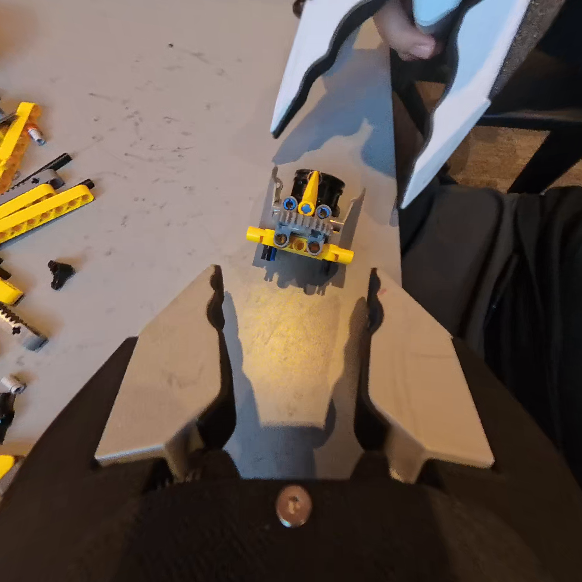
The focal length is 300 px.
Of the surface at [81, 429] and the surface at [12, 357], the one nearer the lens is the surface at [81, 429].
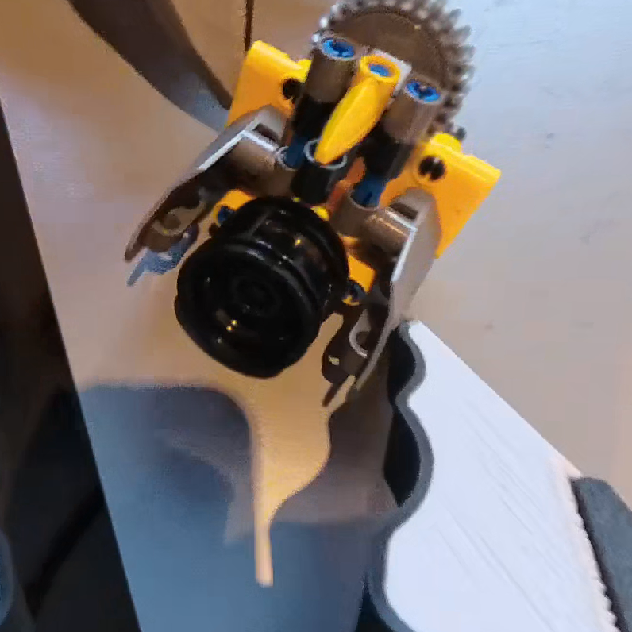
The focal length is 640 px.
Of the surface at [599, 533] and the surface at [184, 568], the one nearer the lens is the surface at [599, 533].
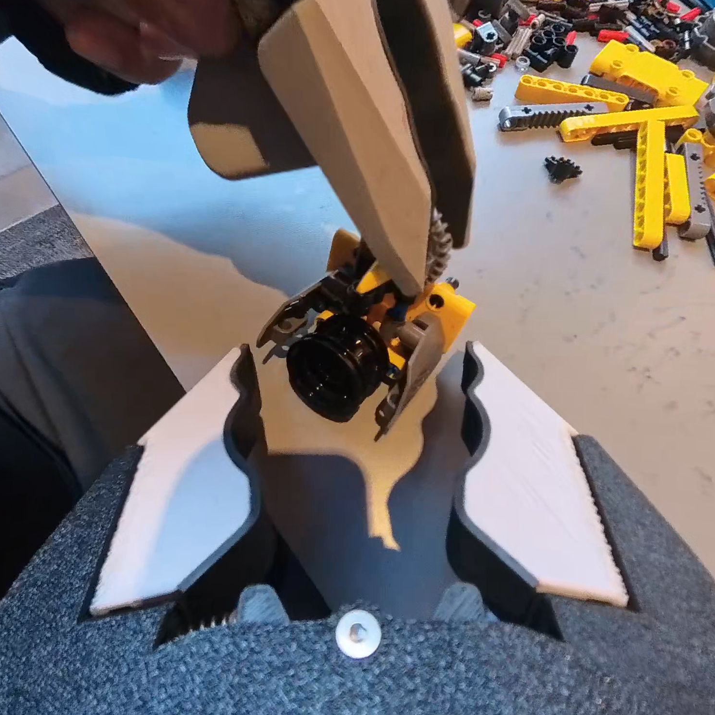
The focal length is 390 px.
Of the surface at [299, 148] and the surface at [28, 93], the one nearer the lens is the surface at [299, 148].
